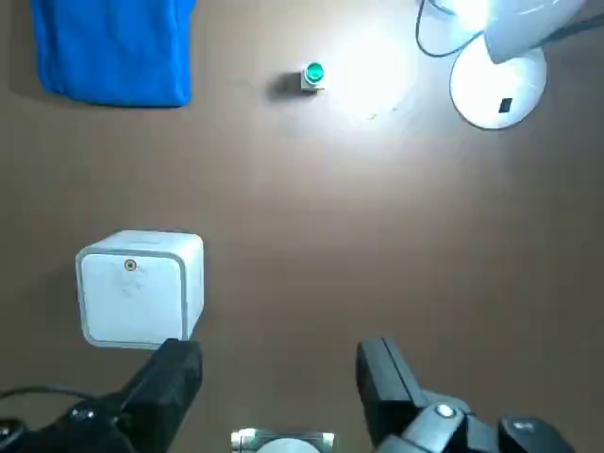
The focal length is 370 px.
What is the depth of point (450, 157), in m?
0.575
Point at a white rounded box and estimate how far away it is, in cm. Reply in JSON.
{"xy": [142, 289], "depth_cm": 50.1}
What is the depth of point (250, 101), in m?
0.549
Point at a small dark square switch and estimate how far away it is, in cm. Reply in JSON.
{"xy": [504, 105], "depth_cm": 52.7}
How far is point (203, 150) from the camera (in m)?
0.567
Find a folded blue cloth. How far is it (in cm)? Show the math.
Location: (114, 48)
Opposite edges: (36, 53), (190, 53)
Span in the image = 190 - 36 = 154 px
Real span: about 21.1 cm
Distance = focal length * real span / span in the image = 370 * 21.1 / 154 = 50.7 cm
